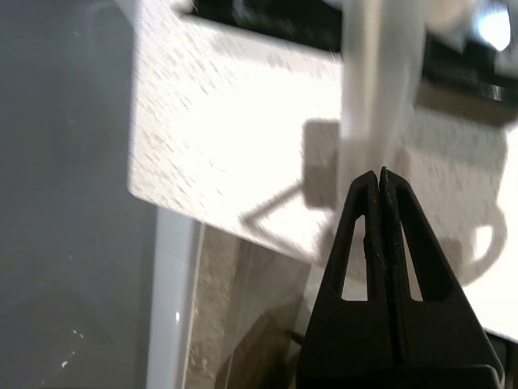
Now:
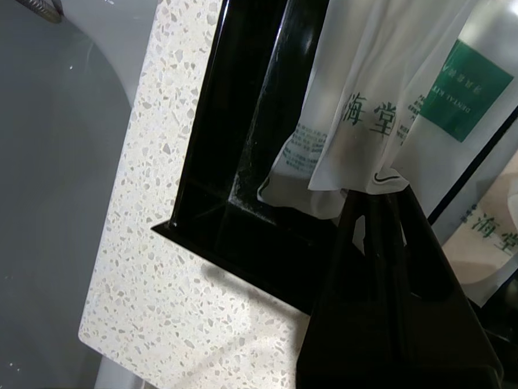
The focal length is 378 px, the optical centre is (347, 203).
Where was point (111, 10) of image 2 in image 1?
out of view
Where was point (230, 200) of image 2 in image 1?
[237, 11]
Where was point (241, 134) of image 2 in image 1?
out of view
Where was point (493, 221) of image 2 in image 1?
out of view
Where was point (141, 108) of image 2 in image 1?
out of view
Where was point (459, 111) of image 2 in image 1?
out of view
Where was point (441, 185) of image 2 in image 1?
out of view
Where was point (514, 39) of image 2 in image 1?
out of view
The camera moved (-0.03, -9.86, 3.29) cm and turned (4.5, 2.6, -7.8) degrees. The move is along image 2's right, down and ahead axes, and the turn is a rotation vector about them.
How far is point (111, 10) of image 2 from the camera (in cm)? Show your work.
In image 1: out of view, so can't triangulate
Estimated depth ≈ 44.4 cm
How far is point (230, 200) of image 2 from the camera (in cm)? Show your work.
In image 1: (237, 11)
Lens distortion: small
With the camera's turn undone = (237, 11) rotated by (-4.5, -2.6, 7.8) degrees = (247, 31)
Parallax in y = 31 - 200 = -169 px
Pixels from centre = 31 - 203 = -172 px
Depth = (focal length * move down - pixels from centre * move ahead) / parallax = (378 * (-9.86) - (-172) * 3.29) / (-169) = (-3727.08 - (-565.88)) / (-169) = -3161.2 / (-169) = 18.7 cm
